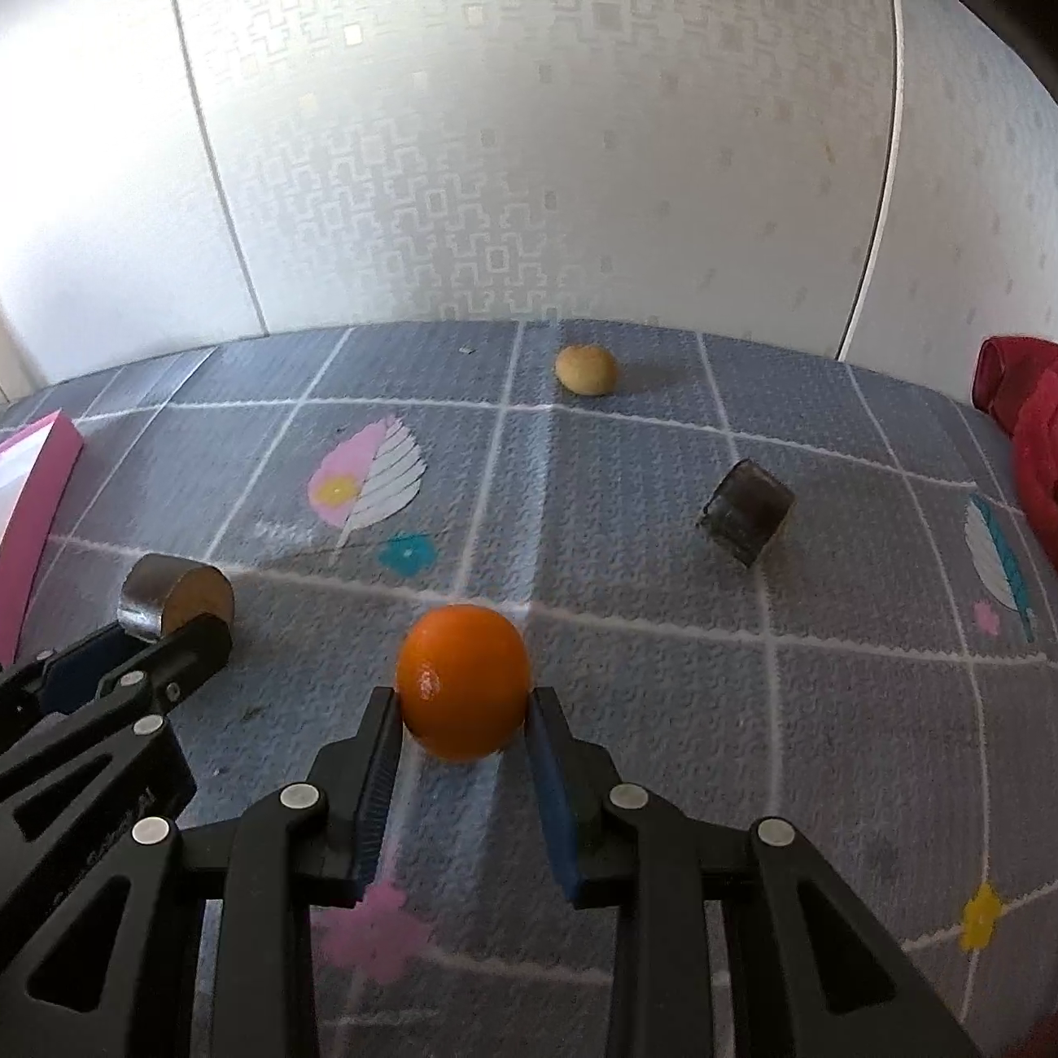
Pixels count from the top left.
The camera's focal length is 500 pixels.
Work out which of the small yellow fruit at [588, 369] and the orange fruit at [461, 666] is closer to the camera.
The orange fruit

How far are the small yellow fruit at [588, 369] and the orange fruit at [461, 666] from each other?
15.6 cm

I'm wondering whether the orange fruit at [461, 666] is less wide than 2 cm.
No

